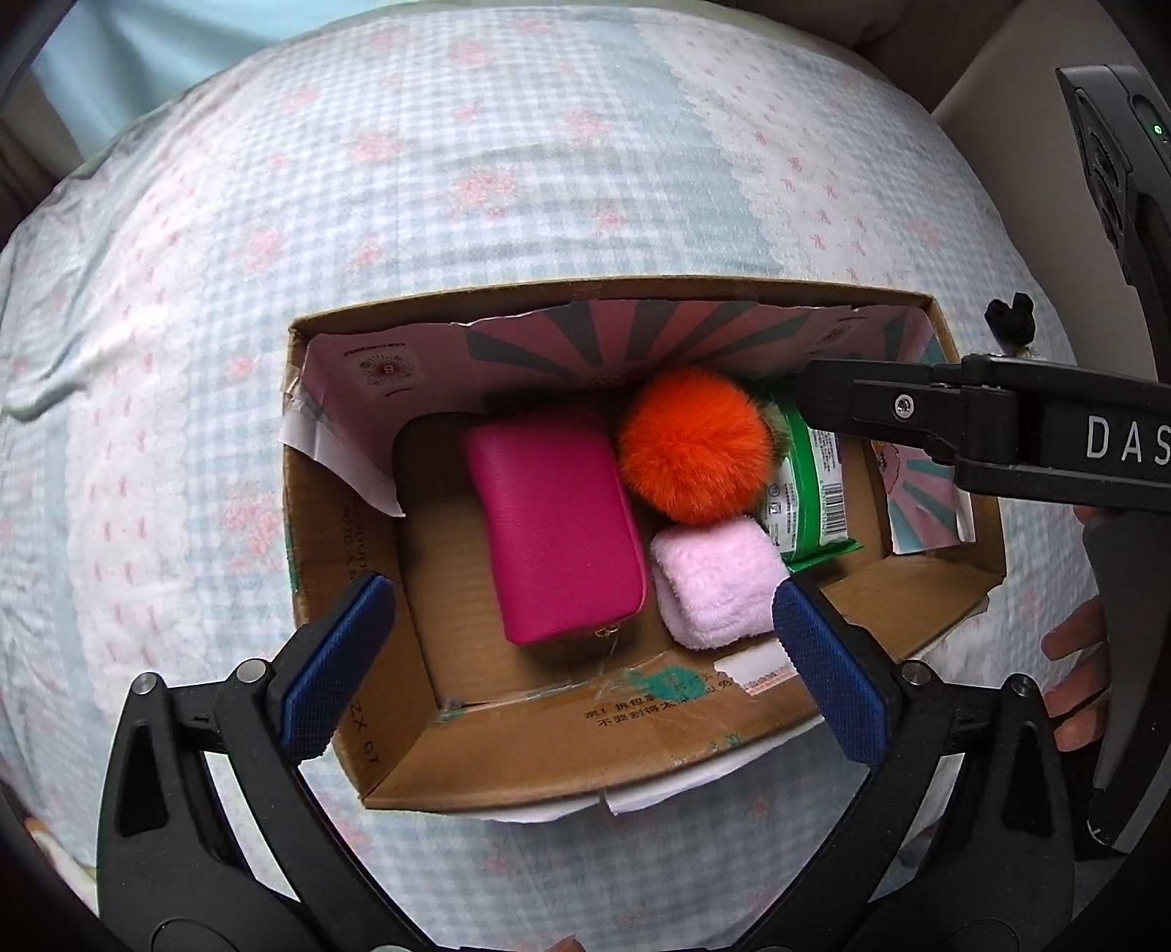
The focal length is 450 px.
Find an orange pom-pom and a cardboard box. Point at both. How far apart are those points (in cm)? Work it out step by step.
Orange pom-pom: at (693, 441), depth ≈ 18.3 cm
Cardboard box: at (461, 718), depth ≈ 17.4 cm
Gap in the image plane ≈ 16.3 cm
Depth gap = 18.3 - 17.4 = 0.9 cm
Distance = sqrt(gap in the image plane^2 + depth gap^2) = sqrt(16.3^2 + 0.9^2) = 16.3 cm
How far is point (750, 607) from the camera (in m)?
0.172
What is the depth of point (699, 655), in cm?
19.1
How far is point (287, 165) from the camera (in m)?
0.256
